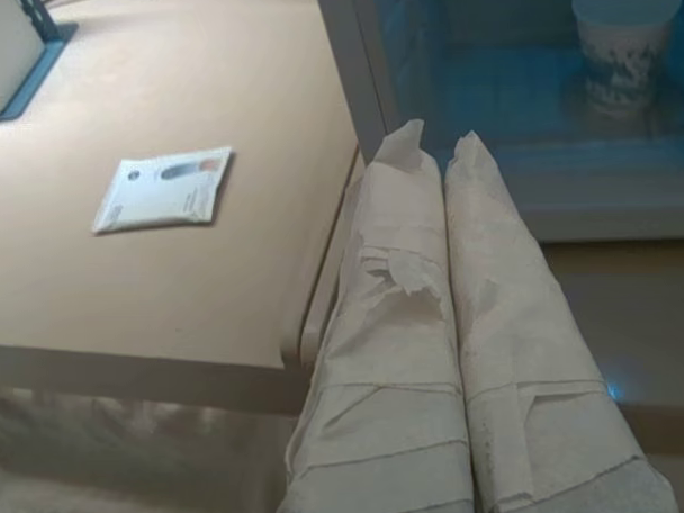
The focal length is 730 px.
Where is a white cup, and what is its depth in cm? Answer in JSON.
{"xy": [626, 1], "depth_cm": 52.6}
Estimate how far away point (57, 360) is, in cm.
62.4
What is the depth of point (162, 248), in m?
0.668
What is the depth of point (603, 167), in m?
0.550
